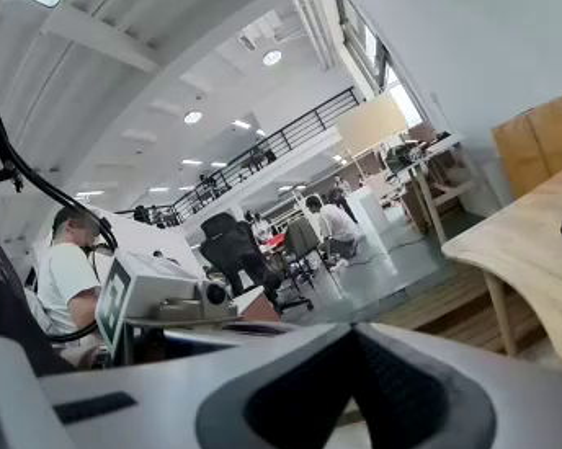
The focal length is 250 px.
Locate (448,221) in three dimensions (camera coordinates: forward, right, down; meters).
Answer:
(2.131, 1.692, -0.006)

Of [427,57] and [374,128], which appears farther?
[374,128]

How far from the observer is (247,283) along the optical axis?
2151mm

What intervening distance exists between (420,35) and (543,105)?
1303 mm

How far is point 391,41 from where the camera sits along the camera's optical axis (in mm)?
2047

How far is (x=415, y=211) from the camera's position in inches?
95.21

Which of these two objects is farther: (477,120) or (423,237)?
(423,237)

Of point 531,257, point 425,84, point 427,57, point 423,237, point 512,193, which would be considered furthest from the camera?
point 423,237

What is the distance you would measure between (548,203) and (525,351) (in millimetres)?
796

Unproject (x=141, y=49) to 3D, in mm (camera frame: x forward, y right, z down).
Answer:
(1640, -1180, -1304)

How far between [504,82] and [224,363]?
161.5 centimetres

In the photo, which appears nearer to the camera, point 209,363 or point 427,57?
point 209,363

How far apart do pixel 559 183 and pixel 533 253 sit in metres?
0.442

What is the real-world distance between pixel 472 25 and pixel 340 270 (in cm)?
268.0

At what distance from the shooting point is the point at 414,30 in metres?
1.472

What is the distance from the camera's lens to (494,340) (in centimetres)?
85.1

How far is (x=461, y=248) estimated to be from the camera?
62.4 cm

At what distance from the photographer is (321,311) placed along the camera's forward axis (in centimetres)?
214.6

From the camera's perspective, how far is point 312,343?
0.096 meters

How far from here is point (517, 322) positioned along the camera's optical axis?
81.4cm

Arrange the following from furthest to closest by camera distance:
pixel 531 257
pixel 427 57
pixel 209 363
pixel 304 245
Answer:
pixel 304 245
pixel 427 57
pixel 531 257
pixel 209 363

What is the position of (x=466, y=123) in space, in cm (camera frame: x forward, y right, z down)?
(144.0, 139.9, -78.6)

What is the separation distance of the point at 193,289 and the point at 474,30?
168.3cm
